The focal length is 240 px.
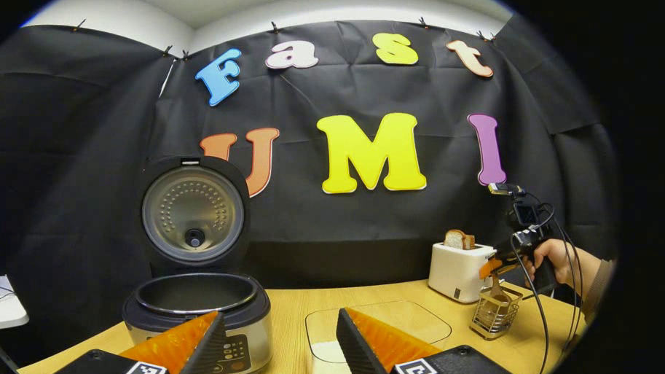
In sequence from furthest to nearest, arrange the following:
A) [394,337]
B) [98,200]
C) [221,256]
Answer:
[98,200] > [221,256] > [394,337]

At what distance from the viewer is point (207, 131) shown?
807 millimetres

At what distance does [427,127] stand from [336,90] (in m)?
0.34

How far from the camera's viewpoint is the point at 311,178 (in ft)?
2.40

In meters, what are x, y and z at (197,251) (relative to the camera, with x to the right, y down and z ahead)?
(-0.247, 0.132, 0.358)

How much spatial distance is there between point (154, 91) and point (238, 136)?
0.59 meters

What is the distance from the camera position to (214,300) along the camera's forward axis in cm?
31.1

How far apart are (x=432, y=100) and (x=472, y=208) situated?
1.374ft

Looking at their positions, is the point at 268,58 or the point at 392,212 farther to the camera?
the point at 268,58

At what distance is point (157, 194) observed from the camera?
1.038 feet

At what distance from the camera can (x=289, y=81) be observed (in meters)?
0.80

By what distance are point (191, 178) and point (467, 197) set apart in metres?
0.75

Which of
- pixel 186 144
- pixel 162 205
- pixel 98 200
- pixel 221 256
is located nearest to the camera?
pixel 162 205

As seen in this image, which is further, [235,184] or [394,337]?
[235,184]

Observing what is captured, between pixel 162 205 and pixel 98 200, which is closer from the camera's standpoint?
pixel 162 205

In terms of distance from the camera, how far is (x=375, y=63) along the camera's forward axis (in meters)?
0.76

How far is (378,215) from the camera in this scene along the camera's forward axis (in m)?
0.69

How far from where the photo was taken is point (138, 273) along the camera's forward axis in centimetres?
58.9

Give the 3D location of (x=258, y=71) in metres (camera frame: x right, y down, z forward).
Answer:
(-0.275, -0.568, 0.834)

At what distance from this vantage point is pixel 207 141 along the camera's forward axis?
79.1cm

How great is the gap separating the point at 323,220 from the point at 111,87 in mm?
1102

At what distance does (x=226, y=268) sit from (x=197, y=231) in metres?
0.10

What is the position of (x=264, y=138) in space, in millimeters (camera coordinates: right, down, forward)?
(-234, -199, 778)
